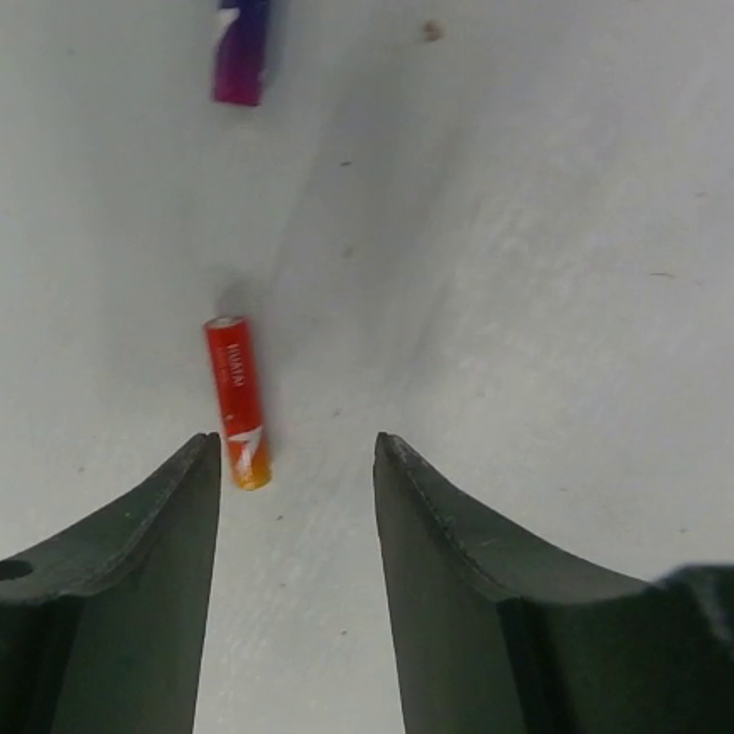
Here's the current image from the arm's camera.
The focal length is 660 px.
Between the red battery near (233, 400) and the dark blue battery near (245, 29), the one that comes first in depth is the dark blue battery.
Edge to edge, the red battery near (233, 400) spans 1 centimeter.
